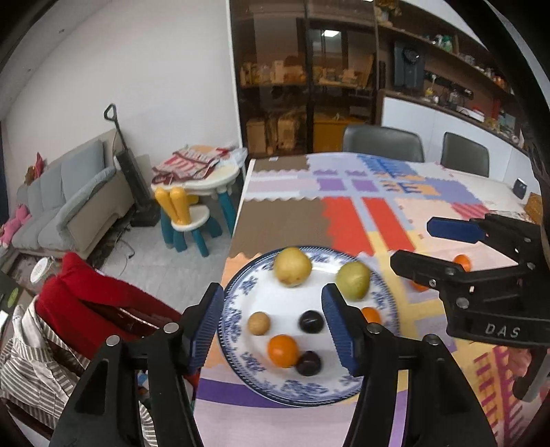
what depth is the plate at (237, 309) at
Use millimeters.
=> 240 millimeters.
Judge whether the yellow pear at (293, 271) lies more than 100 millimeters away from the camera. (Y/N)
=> Y.
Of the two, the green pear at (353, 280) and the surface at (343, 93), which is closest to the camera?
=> The green pear at (353, 280).
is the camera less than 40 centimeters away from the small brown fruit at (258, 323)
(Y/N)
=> Y.
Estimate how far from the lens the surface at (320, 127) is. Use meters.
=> 1.120 meters.
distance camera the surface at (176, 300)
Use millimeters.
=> 1099 millimeters.
